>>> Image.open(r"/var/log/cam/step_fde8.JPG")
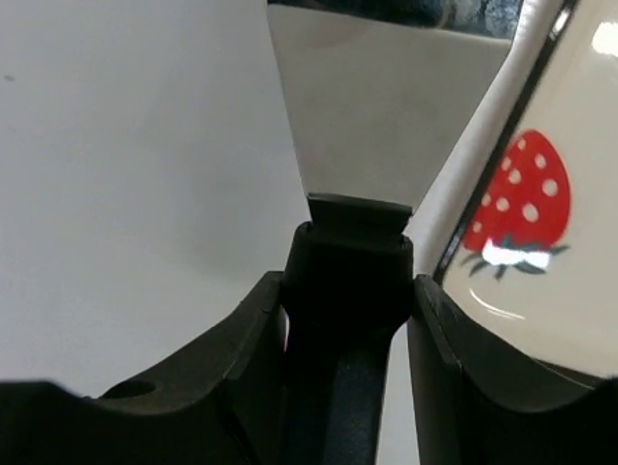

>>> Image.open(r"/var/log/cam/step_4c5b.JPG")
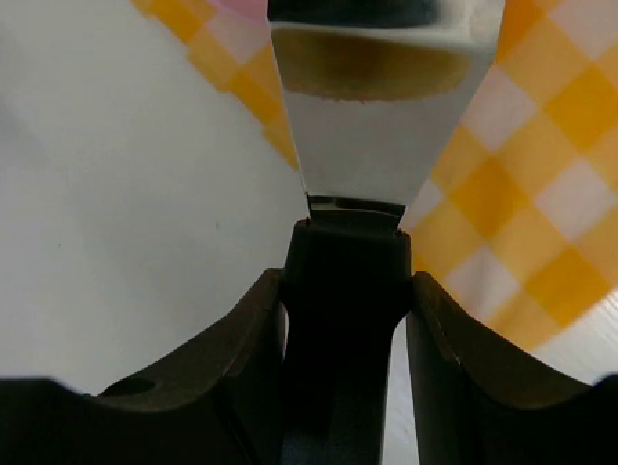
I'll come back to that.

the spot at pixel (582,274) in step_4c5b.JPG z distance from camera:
0.216 meters
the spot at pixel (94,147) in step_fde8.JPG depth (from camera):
0.289 meters
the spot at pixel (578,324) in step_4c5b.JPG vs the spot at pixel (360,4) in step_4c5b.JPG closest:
the spot at pixel (360,4) in step_4c5b.JPG
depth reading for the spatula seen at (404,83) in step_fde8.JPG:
0.120 meters
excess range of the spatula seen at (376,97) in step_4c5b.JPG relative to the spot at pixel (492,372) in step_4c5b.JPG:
0.022 meters
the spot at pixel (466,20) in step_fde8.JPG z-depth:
0.110 meters
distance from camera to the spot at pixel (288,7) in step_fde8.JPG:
0.116 meters
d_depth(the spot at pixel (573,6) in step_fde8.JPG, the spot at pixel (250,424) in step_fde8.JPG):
0.136 meters
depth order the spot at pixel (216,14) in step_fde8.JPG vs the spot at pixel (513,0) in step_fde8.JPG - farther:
the spot at pixel (216,14) in step_fde8.JPG
